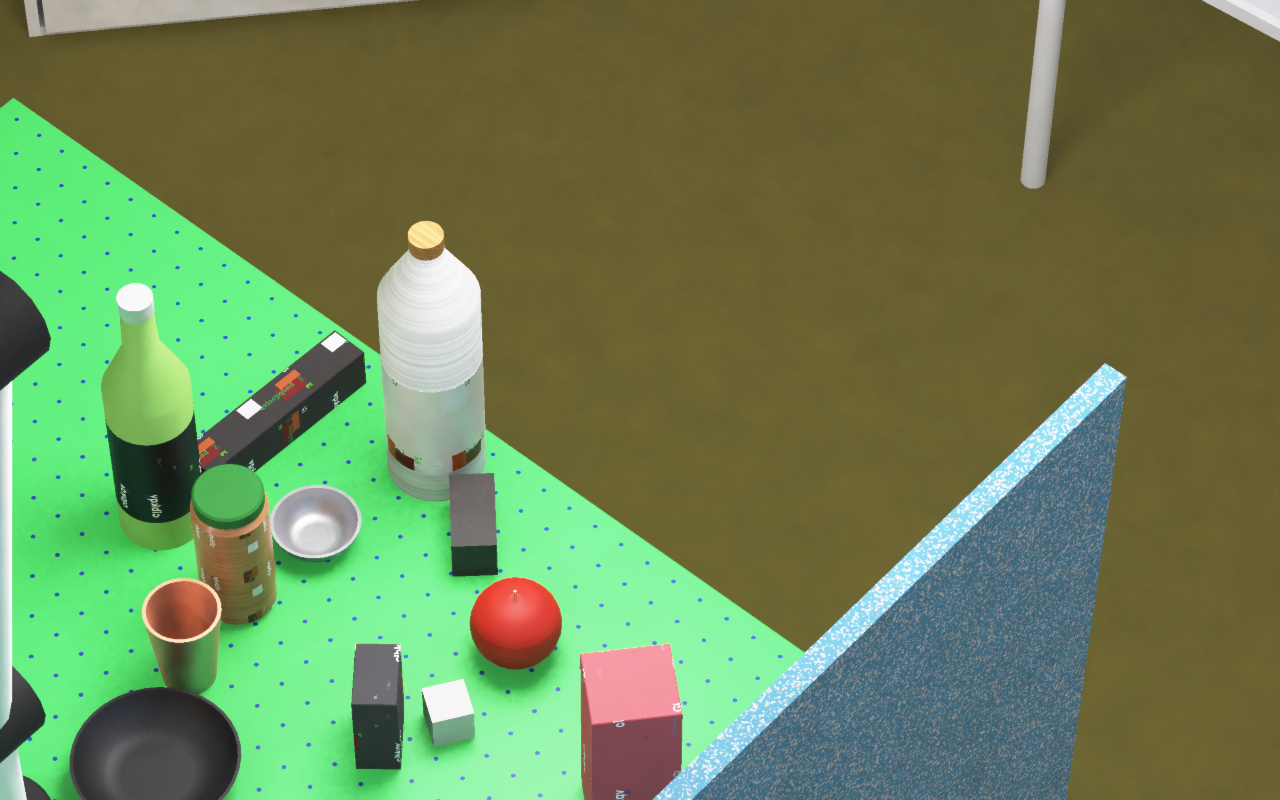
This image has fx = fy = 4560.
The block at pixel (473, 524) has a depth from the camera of 3.95 m.
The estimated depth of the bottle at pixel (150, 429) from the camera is 3.85 m.
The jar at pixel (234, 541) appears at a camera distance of 3.83 m.
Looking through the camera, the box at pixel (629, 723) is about 3.65 m away.
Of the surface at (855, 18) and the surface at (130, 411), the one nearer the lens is the surface at (130, 411).
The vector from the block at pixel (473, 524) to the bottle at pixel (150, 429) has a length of 0.30 m.
